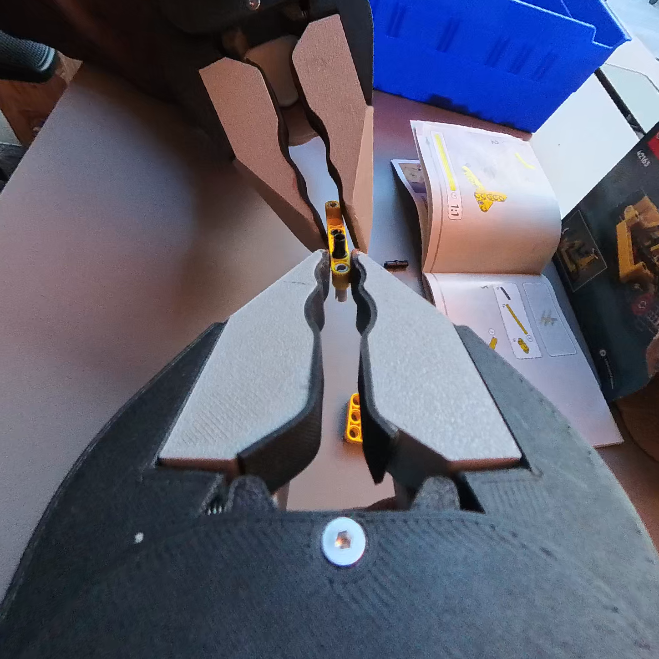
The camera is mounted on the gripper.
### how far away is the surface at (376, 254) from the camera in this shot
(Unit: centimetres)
25.0

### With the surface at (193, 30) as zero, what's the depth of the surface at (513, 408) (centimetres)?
-6.7

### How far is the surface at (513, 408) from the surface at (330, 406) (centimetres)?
13.2

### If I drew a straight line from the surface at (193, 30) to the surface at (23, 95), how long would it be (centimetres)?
105.8

